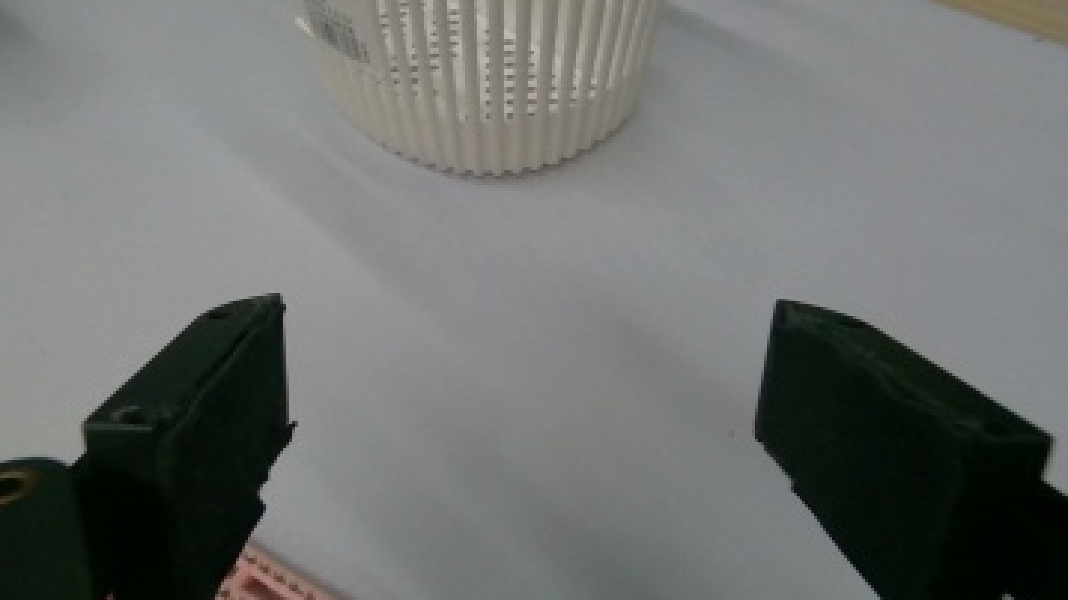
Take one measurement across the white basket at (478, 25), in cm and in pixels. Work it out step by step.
Real size ~ 12.3 cm
Edge pixels: (311, 50), (648, 50)
Apparent size = 648 - 311 = 337 px
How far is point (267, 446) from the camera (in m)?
0.09
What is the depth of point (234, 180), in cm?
26.2
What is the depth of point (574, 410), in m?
0.20
